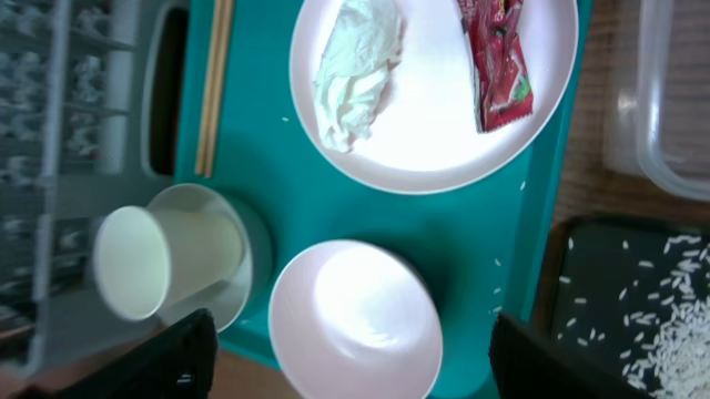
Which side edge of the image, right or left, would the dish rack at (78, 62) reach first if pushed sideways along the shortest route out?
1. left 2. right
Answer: 1
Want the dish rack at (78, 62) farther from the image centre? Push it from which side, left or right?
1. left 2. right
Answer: 2
